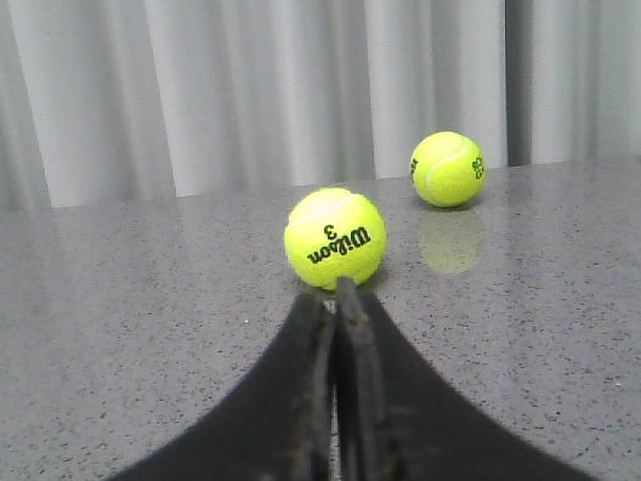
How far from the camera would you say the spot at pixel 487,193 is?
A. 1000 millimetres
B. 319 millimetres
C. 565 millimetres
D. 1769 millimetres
C
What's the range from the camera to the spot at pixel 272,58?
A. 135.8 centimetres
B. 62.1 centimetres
B
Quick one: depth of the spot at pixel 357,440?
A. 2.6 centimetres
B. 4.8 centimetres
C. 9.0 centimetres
C
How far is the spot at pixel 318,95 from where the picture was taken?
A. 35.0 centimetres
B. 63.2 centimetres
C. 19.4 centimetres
B
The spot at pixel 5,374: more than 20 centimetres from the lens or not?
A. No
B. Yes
B
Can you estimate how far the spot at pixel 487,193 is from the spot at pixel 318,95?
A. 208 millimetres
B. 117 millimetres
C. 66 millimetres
A
